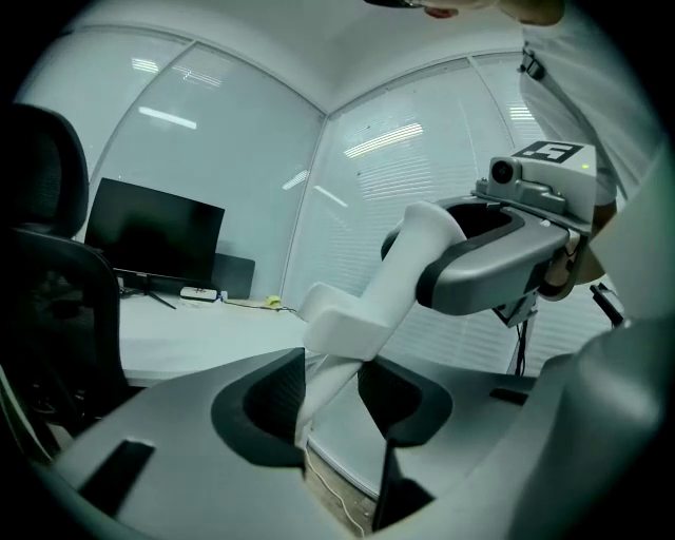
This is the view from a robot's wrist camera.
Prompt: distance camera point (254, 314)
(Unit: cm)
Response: Roughly 71.5 cm.

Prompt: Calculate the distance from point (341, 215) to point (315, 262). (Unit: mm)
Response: Approximately 289 mm.

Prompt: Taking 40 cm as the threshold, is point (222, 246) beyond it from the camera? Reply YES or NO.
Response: YES.

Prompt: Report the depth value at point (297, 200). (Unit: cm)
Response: Depth: 106.9 cm.

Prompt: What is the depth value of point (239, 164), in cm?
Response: Maybe 75.7 cm.

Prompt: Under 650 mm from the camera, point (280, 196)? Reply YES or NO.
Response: NO.

